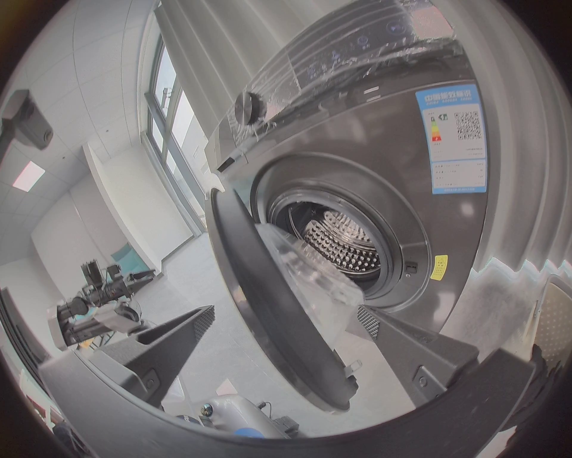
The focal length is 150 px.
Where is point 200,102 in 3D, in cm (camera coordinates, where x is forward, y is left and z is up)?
(81.0, 60.2, 88.3)

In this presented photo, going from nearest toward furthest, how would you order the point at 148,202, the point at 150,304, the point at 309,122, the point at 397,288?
1. the point at 309,122
2. the point at 397,288
3. the point at 150,304
4. the point at 148,202

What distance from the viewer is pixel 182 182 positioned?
2.963 m

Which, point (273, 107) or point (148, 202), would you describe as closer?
point (273, 107)

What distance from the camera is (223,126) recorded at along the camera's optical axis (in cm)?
29.8

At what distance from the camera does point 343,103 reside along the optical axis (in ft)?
0.457

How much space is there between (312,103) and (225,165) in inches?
11.64

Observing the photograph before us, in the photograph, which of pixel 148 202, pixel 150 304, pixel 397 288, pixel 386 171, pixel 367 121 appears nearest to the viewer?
pixel 367 121

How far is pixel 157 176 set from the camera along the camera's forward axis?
2.767 meters

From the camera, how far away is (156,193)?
9.095 feet

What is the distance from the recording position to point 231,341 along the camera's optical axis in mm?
750

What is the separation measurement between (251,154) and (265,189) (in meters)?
0.084

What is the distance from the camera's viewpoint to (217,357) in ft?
2.221

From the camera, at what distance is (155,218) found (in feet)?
9.084

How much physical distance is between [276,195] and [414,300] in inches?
14.31

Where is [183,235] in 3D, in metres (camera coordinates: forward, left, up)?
(3.288, 2.437, -0.161)

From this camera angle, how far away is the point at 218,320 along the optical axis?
0.935 meters

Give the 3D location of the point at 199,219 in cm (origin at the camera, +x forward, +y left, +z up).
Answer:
(338.7, 205.0, 22.2)

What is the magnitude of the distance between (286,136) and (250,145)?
0.090 meters

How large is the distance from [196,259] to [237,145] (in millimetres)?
2443

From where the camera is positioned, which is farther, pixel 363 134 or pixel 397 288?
pixel 397 288

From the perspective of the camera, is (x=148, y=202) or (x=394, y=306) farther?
(x=148, y=202)

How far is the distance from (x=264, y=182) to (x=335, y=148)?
0.608 feet
